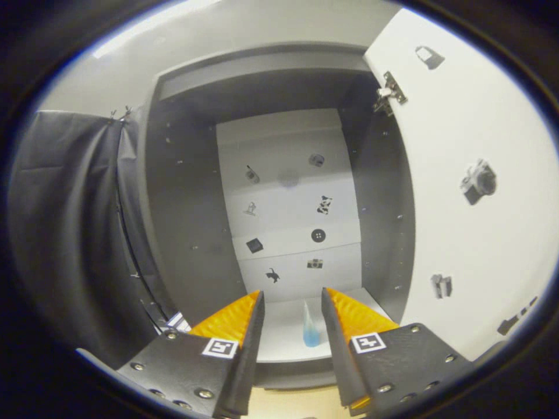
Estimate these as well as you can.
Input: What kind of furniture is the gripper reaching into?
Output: An open cabinet
Input: Which is the closer of the two, point column 259, row 232 or the spot near column 281, row 331?
Output: spot near column 281, row 331
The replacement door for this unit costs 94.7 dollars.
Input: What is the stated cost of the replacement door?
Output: The replacement door costs 94.7 dollars.
Input: Guess how far the cabinet near column 188, row 233 is from the lens. [m] Digits only.
Output: 0.296
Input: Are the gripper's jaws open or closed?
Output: Open
Input: distance from camera to the spot near column 389, row 93? [m] Digits only.
Output: 0.180
Input: Roughly how far is point column 409, row 259 from point column 165, row 214 in the actual scene? [m] Digits only.
Output: 0.379
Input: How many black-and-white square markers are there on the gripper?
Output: There are two square markers on the gripper.
